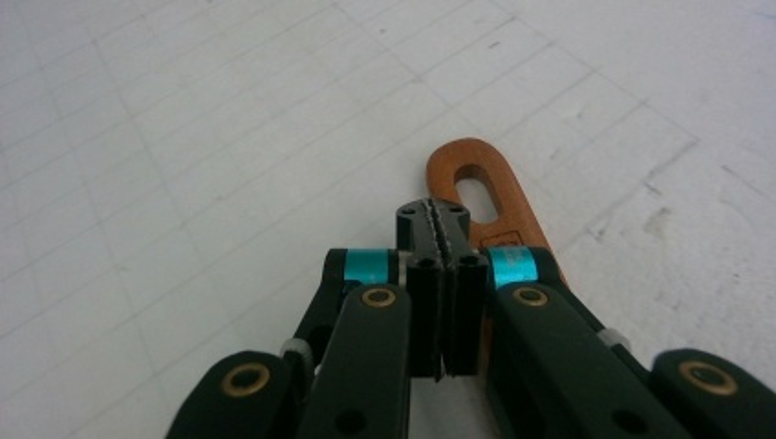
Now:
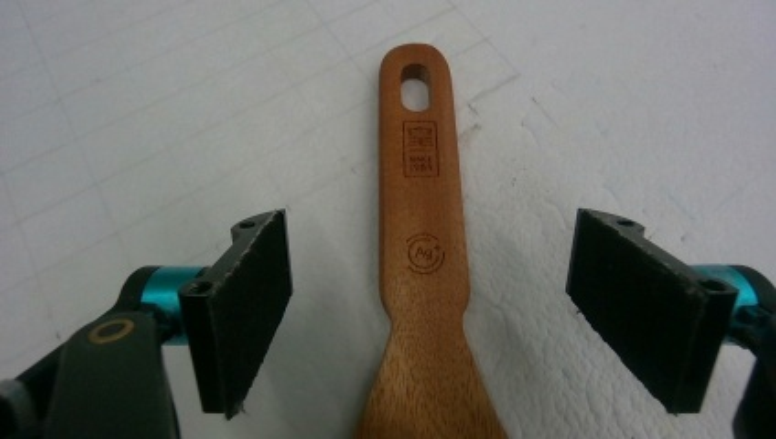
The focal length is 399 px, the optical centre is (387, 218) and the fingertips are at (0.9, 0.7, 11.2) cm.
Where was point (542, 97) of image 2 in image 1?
[736, 164]
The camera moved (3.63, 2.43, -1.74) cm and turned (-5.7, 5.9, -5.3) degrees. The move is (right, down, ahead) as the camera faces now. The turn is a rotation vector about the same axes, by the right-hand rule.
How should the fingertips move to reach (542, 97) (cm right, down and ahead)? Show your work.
Match in image 1: (736, 164)
Lens distortion: small
Corrected for the turn = (736, 164) rotated by (5.7, -5.9, 5.3) degrees = (678, 158)
Parallax in x = 678 - 542 = 136 px
Pixels from centre = 678 - 387 = 291 px
Depth = (focal length · move right - pixels from centre · move ahead) / parallax = (399 · 3.63 - 291 · (-1.74)) / 136 = (1448.37 - (-506.34)) / 136 = 1954.71 / 136 = 14.4 cm
Right of the camera = (x - centre x) · depth / focal length = (542 - 387) · 14.4 / 399 = 5.6 cm
Down from the camera = (y - centre y) · depth / focal length = (97 - 218) · 14.4 / 399 = -4.4 cm
From the fingertips = (right, down, depth) - fingertips = (5.6, -4.4, 14.4) - (0.9, 0.7, 11.2) = (4.7, -5.1, 3.2) cm
Between the fingers? no
